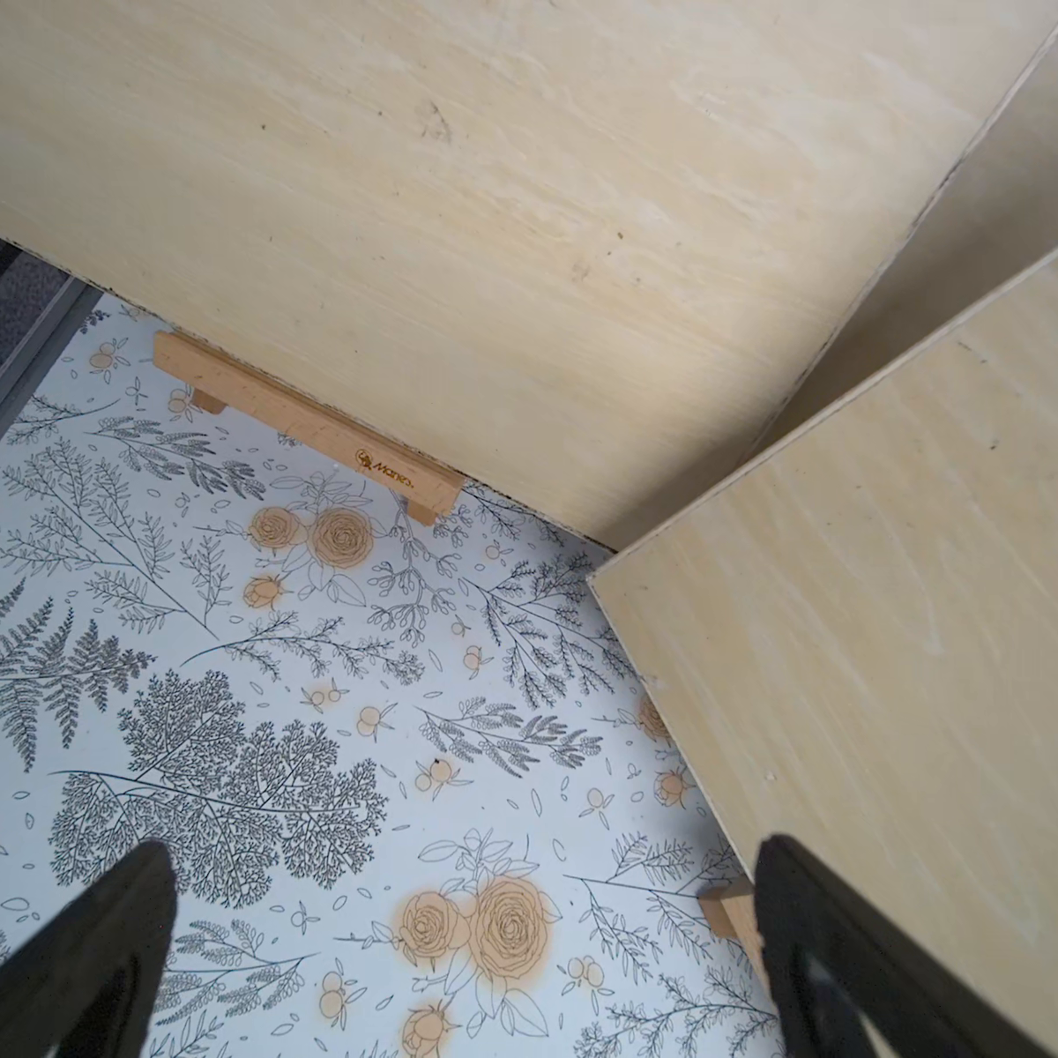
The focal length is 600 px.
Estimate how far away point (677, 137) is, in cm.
24.0
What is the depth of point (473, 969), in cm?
29.0
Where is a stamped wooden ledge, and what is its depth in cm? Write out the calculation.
Position in the image: (308, 427)
Opposite edges: (155, 354), (454, 504)
Span in pixels = √((454 - 155)² + (504 - 354)²) = 335 px
Actual span ≈ 19.0 cm
Distance = focal length × actual span / span in pixels = 600 × 19.0 / 335 = 34.0 cm
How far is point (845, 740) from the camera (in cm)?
25.2
